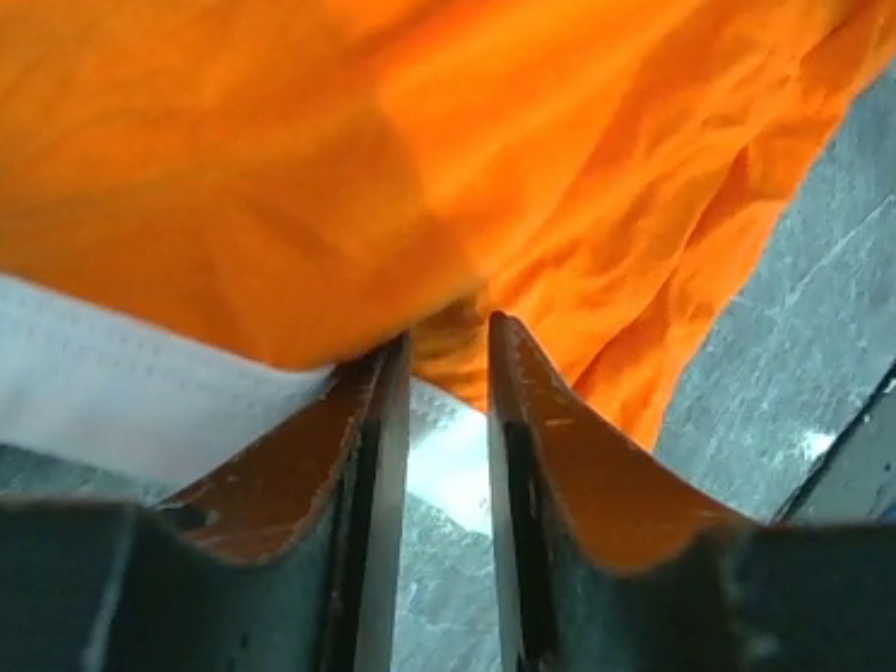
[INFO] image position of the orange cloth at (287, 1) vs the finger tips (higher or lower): higher
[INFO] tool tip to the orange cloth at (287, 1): 0.058 m
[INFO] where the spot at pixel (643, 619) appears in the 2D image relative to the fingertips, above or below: below
